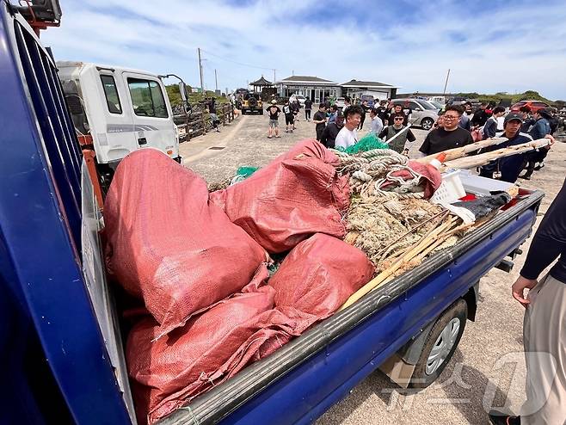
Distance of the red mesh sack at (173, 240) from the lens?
~151cm.
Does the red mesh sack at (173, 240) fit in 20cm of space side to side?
No.
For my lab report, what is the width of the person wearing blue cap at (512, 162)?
~48cm.
